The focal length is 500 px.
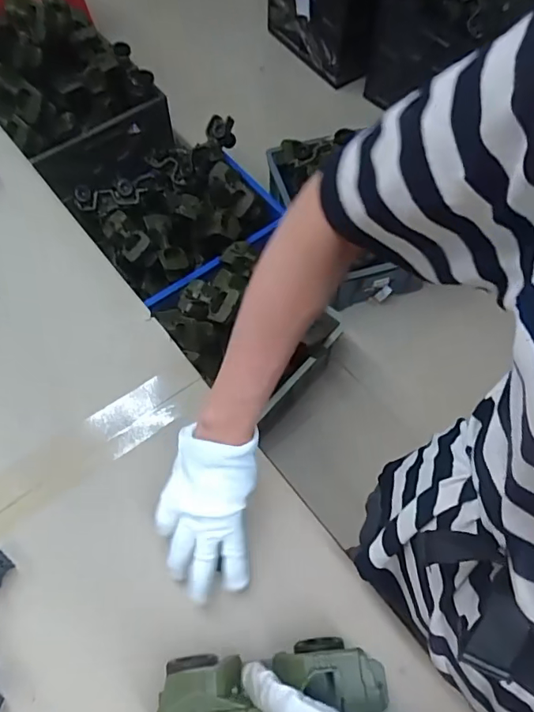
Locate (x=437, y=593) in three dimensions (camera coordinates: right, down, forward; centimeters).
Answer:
(12.4, 17.4, 34.7)

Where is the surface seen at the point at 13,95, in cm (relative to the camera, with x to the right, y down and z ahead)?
(-59.2, -60.2, 121.7)

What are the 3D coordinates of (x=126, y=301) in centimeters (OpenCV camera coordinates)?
(-17.7, -6.6, 63.5)

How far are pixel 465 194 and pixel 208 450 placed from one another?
0.919 feet

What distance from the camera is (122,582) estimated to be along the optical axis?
49.3cm

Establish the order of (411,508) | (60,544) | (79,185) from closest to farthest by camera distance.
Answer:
(411,508), (60,544), (79,185)

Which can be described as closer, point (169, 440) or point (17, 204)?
point (169, 440)

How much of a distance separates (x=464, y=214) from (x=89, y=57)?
50.72 inches

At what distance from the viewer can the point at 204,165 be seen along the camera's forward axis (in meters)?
1.365

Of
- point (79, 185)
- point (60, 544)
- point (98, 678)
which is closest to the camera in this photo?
point (98, 678)

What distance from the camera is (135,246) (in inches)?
50.67

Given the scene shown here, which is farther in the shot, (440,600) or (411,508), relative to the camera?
(411,508)

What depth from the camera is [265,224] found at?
1381 millimetres

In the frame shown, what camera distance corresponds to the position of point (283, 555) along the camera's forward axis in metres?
0.518

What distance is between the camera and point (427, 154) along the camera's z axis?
0.928 ft

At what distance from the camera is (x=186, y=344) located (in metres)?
1.073

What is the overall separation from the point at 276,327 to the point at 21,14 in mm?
1275

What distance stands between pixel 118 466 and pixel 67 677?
0.205 m

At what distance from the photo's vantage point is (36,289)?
2.131 ft

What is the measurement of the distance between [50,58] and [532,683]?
1.458 meters

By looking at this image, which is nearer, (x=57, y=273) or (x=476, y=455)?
(x=476, y=455)

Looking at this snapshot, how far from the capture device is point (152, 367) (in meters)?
0.605

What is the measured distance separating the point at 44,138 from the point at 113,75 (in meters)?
0.230
